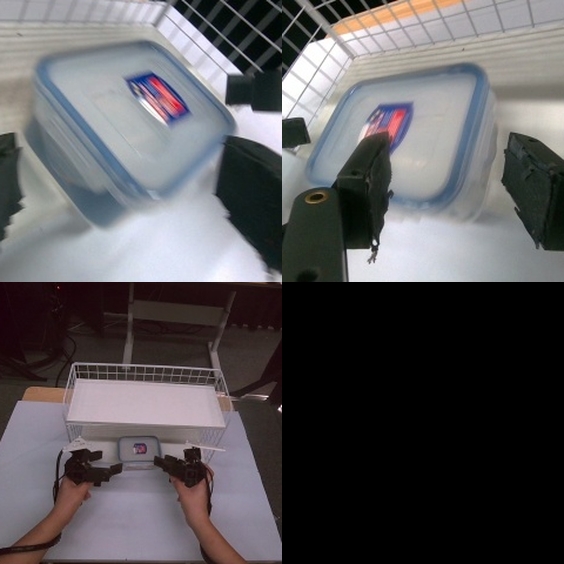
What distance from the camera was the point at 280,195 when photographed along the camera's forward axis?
0.253ft

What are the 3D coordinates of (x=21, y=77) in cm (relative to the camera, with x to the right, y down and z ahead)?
(-8.5, -4.5, 18.8)

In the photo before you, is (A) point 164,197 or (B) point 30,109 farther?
(B) point 30,109

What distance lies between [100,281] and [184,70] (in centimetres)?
15.0

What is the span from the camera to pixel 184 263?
0.620 feet

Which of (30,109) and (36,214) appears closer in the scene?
(36,214)

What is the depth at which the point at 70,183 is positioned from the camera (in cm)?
14.2

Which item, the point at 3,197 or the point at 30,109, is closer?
the point at 3,197

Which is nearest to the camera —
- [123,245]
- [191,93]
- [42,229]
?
[42,229]

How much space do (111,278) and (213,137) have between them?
10.0 cm

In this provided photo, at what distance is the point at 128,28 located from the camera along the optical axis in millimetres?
332

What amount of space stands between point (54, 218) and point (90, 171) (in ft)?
0.157

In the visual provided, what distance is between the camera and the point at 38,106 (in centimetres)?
13.4

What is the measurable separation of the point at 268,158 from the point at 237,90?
147mm

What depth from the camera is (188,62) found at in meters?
0.371

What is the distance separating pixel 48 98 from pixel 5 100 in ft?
0.198

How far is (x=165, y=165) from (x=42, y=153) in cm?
6.6

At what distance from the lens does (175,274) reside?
17.9 cm

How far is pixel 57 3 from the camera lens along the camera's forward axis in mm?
256

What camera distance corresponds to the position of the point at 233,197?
0.311 feet

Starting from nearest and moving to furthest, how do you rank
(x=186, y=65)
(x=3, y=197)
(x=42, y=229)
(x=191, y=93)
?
(x=3, y=197), (x=42, y=229), (x=191, y=93), (x=186, y=65)

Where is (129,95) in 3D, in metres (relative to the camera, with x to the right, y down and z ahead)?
(-0.007, -0.025, 0.154)

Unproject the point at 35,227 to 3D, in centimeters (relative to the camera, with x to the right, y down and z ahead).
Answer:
(-5.7, 4.7, 14.3)
